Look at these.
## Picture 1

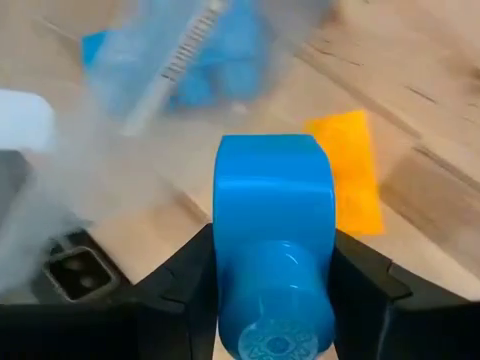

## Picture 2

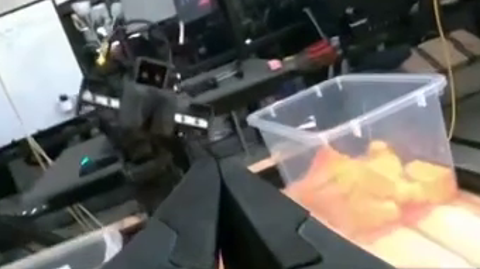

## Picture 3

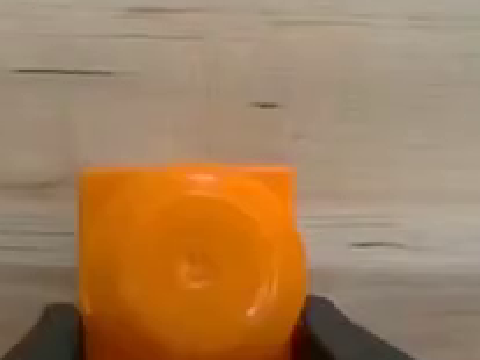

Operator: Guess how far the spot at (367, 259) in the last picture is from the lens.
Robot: Roughly 14.8cm from the viewpoint.
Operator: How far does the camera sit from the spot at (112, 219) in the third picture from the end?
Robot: Roughly 27.9cm from the viewpoint.
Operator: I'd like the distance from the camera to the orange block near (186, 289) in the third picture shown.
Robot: That's 9.7cm.
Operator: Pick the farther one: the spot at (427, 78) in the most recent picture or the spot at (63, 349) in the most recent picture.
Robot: Probably the spot at (427, 78) in the most recent picture.
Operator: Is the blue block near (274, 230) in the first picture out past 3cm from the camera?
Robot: Yep.
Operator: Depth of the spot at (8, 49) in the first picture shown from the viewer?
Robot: That's 31.5cm.
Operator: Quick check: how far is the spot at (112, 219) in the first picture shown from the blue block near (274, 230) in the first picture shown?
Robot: Estimated: 23.0cm.
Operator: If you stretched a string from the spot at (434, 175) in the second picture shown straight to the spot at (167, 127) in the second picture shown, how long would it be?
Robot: It comes to 33.2cm.
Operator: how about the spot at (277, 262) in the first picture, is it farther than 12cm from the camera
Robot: Nope.
